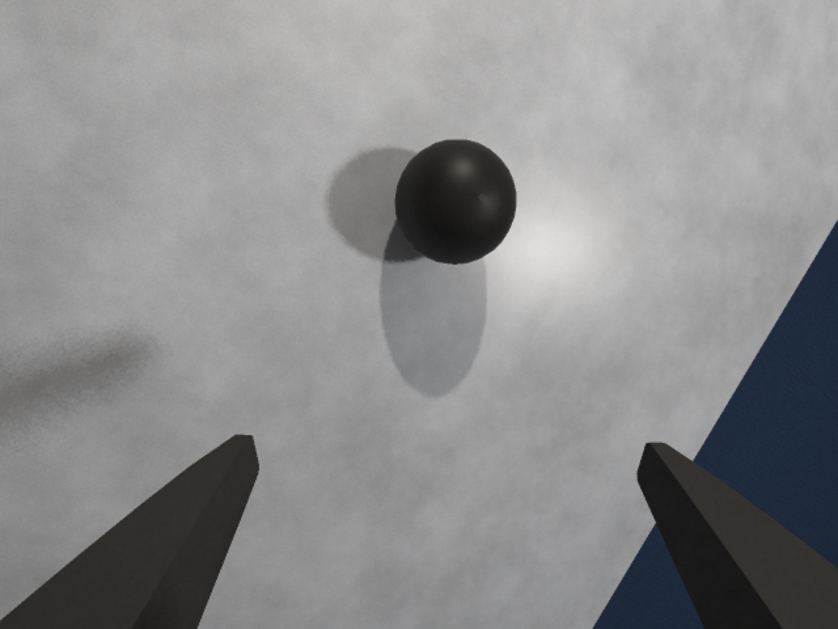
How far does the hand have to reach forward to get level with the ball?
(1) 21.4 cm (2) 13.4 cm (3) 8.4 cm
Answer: (2) 13.4 cm
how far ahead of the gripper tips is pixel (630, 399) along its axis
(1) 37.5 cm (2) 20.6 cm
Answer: (2) 20.6 cm
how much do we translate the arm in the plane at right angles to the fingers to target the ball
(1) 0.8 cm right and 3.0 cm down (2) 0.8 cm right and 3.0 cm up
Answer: (2) 0.8 cm right and 3.0 cm up
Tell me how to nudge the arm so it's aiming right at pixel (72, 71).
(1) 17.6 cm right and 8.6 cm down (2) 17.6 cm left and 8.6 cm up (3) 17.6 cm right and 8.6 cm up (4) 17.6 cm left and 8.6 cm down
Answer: (2) 17.6 cm left and 8.6 cm up
